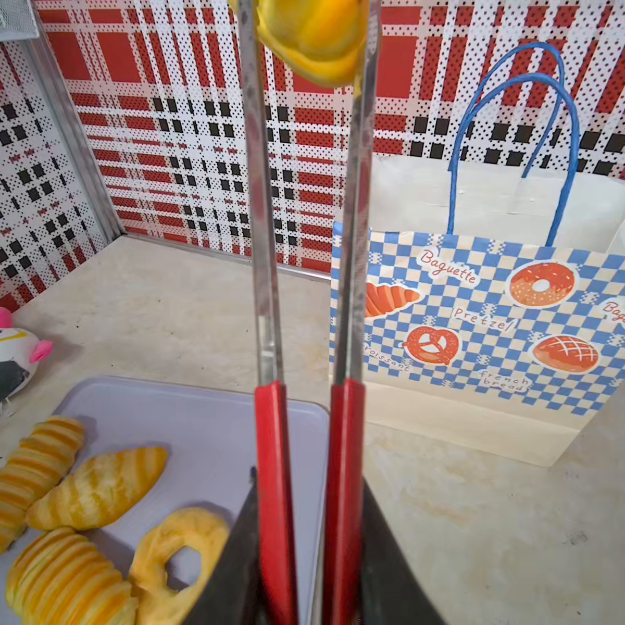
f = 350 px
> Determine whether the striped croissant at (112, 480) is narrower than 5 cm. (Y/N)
N
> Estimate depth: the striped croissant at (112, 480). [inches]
It's 14.9 in away.
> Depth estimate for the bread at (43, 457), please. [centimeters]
Around 40.4 cm.
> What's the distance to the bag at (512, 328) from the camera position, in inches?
Around 12.5 in.
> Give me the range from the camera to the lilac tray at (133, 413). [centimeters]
It's roughly 48.5 cm from the lens.
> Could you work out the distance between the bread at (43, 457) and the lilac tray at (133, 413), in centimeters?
Around 10.6 cm, point to point.
